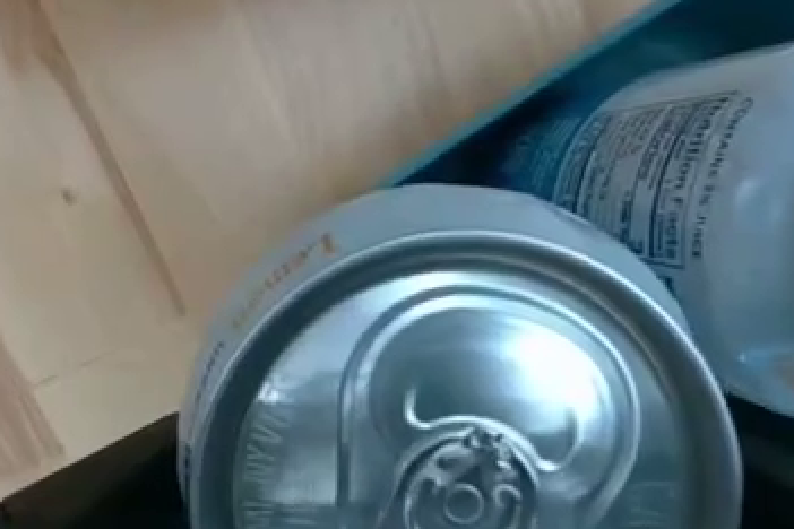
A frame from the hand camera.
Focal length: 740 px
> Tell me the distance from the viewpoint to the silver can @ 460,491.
Roughly 7.9 centimeters.
